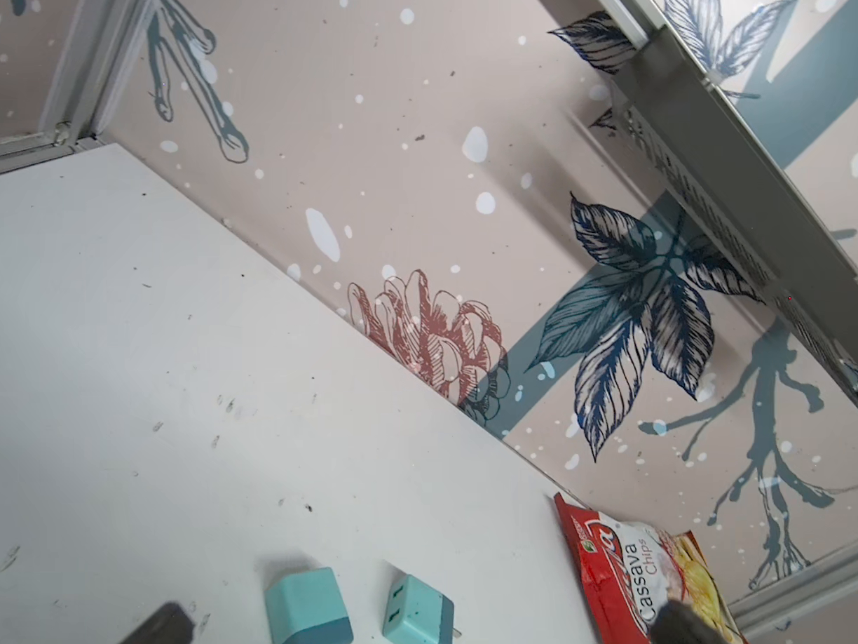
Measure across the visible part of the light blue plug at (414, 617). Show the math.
Real size ~ 5.2 cm
Edges: (388, 600), (452, 641)
Size in the image = sqrt((452 - 388)**2 + (641 - 600)**2) = 76 px
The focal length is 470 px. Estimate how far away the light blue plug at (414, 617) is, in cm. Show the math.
Depth = focal length * real size / size in the image = 470 * 5.2 / 76 = 32.2 cm
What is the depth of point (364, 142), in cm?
52.9
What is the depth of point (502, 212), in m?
0.560
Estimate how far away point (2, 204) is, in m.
0.352
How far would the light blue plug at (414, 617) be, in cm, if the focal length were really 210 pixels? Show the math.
Depth = focal length * real size / size in the image = 210 * 5.2 / 76 = 14.4 cm
